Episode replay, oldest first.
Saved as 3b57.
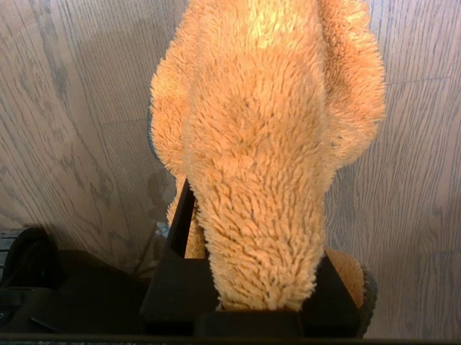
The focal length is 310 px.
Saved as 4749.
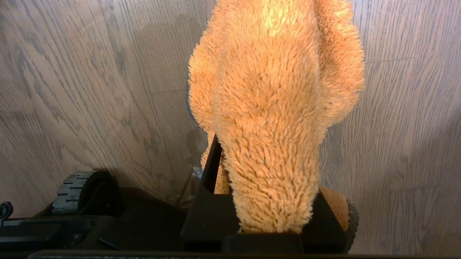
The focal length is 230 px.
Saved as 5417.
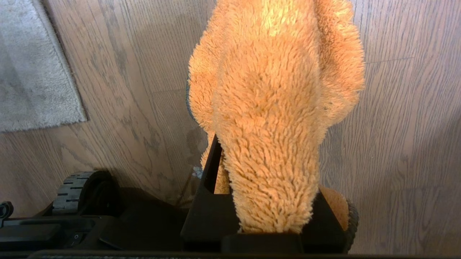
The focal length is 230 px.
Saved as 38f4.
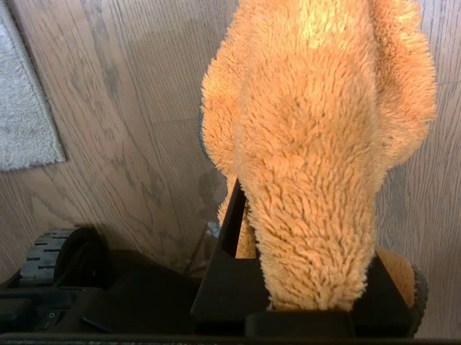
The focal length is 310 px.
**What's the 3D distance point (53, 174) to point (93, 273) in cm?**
17.6 centimeters

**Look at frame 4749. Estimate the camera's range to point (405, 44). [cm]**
43.2 centimeters

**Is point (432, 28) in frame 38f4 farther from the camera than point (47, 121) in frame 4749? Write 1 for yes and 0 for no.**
0

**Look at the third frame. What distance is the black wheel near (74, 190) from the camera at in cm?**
43.8 centimeters

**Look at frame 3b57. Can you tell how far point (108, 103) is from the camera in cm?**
44.2 centimeters

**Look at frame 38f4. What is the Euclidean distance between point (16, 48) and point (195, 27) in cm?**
24.3 centimeters

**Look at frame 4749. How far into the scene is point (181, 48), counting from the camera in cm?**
43.5 centimeters

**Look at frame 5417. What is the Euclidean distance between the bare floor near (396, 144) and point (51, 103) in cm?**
73.8 centimeters

